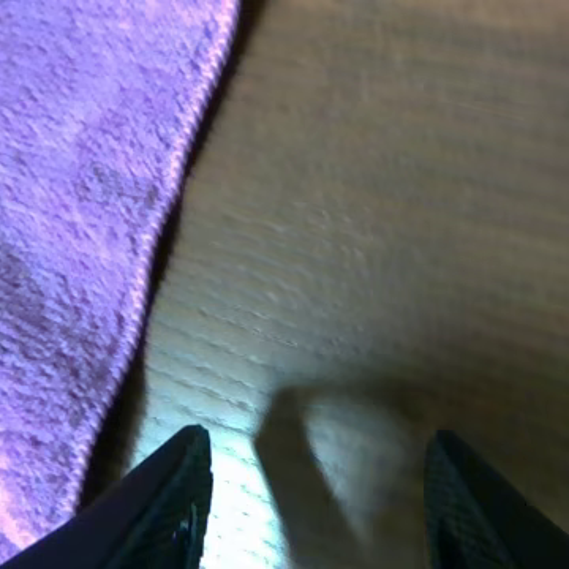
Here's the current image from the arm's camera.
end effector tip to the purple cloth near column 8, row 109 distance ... 123 mm.
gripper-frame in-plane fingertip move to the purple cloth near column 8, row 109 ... Left 83 mm, up 57 mm.
